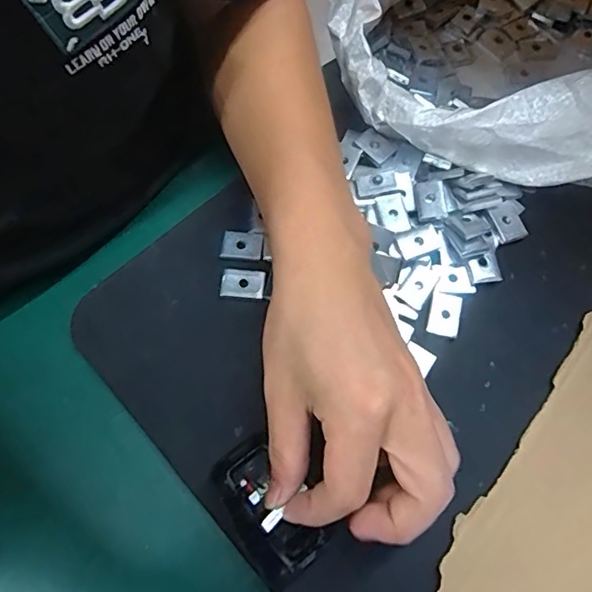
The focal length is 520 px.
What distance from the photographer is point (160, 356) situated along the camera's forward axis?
33.1cm

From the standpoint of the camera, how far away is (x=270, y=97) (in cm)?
28.2

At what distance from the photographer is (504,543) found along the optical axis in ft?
0.933

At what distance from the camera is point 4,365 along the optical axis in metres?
0.329

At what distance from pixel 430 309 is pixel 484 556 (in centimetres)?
14.0

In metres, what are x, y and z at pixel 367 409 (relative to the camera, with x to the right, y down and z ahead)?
(0.030, 0.046, 0.215)

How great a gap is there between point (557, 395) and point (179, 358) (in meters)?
0.234

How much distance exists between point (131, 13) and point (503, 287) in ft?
0.887

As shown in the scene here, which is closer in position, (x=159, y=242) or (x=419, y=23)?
(x=159, y=242)

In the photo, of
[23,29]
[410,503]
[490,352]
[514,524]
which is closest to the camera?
[23,29]

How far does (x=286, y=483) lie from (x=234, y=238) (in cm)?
16.7

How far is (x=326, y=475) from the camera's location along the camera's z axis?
0.228 metres

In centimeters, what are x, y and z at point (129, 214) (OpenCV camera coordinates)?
(-11.8, -5.9, 36.7)

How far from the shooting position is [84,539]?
1.011ft

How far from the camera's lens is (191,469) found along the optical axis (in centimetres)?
30.9

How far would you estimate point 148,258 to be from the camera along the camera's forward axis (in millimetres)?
348

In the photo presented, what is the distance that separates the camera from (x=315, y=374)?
226 millimetres

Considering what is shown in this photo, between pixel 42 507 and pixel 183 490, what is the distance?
0.082m

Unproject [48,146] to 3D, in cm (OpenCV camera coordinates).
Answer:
(-11.9, -7.3, 24.8)

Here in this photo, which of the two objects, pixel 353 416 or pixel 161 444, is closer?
pixel 353 416

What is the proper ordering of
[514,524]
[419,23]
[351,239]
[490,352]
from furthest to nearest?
[419,23] → [490,352] → [514,524] → [351,239]

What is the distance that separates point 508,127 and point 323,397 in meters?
0.217
